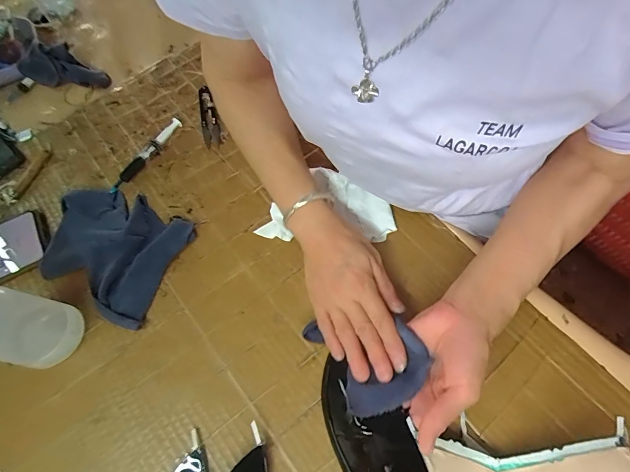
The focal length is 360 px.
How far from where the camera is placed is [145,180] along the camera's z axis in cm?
47.2

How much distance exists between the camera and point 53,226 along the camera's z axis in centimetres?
45.3

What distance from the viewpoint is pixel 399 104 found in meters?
0.239

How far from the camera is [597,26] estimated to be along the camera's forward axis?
17.0cm

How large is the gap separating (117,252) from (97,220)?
2.12 inches

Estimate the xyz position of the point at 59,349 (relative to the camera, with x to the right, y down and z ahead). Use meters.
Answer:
(-0.249, 0.111, 0.365)

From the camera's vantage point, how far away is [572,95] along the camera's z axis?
199mm

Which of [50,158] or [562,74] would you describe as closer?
[562,74]

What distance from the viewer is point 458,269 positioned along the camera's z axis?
393 millimetres

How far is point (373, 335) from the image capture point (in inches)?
13.11

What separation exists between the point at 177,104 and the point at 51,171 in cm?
18.2

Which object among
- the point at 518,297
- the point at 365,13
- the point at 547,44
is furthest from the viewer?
the point at 518,297

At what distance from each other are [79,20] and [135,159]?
34.1 centimetres

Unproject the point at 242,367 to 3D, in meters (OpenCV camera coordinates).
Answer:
(-0.072, 0.132, 0.369)

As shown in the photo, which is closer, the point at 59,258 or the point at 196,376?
the point at 196,376

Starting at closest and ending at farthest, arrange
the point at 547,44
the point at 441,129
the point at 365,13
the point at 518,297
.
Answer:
the point at 547,44 < the point at 365,13 < the point at 441,129 < the point at 518,297

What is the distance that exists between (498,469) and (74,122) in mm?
650

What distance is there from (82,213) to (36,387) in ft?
0.611

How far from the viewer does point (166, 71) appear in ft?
1.828

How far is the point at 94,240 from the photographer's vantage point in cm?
42.5

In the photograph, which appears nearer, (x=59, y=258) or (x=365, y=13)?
(x=365, y=13)

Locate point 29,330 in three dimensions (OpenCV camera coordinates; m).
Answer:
(-0.257, 0.086, 0.340)
